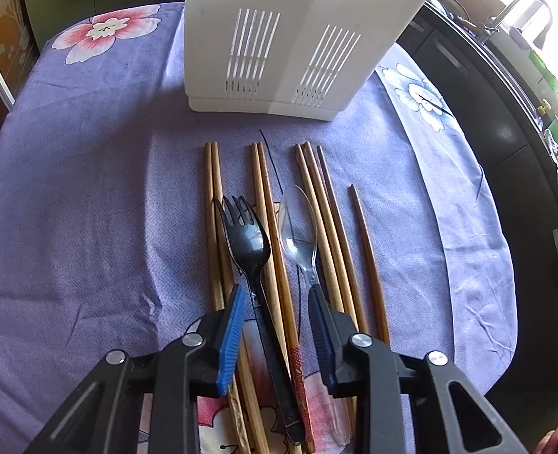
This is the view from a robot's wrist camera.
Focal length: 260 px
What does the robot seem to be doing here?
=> Picking up or sorting utensils
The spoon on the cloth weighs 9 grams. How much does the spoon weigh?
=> The spoon weighs 9 grams.
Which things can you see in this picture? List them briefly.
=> Fork, spoon, chopsticks, white slotted container, floral cloth, gripper
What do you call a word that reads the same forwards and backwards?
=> It is called a palindrome.
For the purple-clothed counter located at <83, 206> and the lone dark chopstick located at <365, 240>, whose distance to the camera is larger? Use a full sentence.
=> Of the purple-clothed counter located at <83, 206> and the lone dark chopstick located at <365, 240>, the more distant from the viewpoint is the lone dark chopstick.
How far away does the white slotted holder located at <290, 32> sit from the point where this was shot? Use a full sentence.
=> The camera sees the white slotted holder located at <290, 32> at a depth of 12.2 centimetres.
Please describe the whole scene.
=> A black gripper with a patch of blue on one finger reaches over a table covered in a purple-blue floral cloth. A dark fork, a clear-looking spoon and several wooden chopsticks lie on the cloth in front of a white slotted container. Dark cabinets and part of a kitchen counter show at the right.
